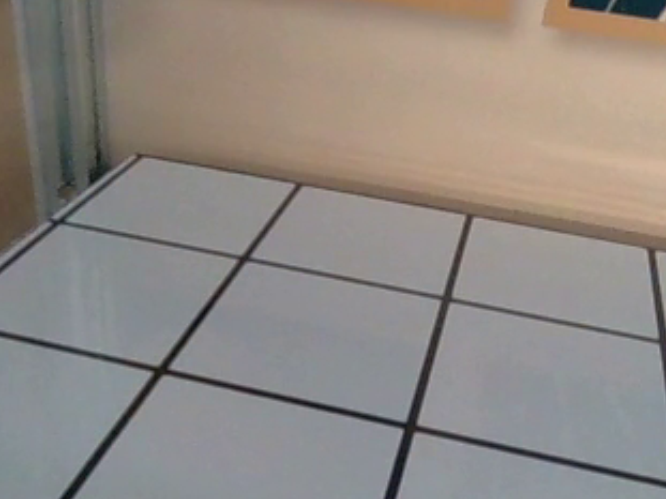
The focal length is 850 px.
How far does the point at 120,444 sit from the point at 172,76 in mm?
284

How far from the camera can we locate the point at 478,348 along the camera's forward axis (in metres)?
0.363

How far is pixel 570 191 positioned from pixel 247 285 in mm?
200

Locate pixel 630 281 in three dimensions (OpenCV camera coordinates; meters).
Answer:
(0.150, 0.017, 0.429)

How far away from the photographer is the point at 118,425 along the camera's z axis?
0.978ft

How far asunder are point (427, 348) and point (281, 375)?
0.067m

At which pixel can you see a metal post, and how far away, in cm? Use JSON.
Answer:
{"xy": [56, 11], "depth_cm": 49.2}

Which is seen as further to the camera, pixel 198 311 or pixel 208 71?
pixel 208 71

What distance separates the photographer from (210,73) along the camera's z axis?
510 millimetres

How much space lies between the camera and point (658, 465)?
0.990ft

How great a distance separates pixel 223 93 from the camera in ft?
1.680

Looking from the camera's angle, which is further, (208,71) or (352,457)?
(208,71)

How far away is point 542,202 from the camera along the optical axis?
490 millimetres

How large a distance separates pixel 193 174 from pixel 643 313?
0.857 feet

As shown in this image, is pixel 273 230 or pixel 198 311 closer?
pixel 198 311

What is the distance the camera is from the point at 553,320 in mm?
389

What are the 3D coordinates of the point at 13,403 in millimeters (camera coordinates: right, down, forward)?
(-116, 56, 303)

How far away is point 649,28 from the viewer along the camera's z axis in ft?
1.461
